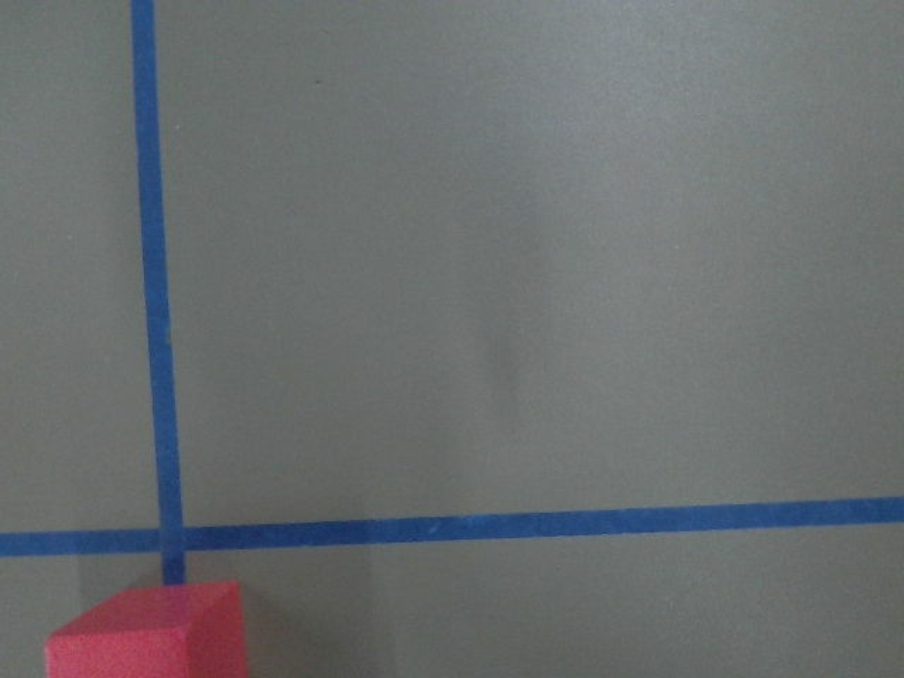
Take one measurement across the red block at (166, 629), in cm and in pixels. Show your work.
True size ≈ 6.6 cm
Opposite edges: (57, 629), (242, 629)
Size in the image = 242 - 57 = 185 px
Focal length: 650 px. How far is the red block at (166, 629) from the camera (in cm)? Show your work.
Distance = focal length × true size / size in the image = 650 × 6.6 / 185 = 23.2 cm
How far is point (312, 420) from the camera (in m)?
0.27
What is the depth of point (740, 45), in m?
0.26
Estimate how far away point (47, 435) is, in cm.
27.7
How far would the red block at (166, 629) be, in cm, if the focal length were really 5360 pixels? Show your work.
Distance = focal length × true size / size in the image = 5360 × 6.6 / 185 = 191.2 cm
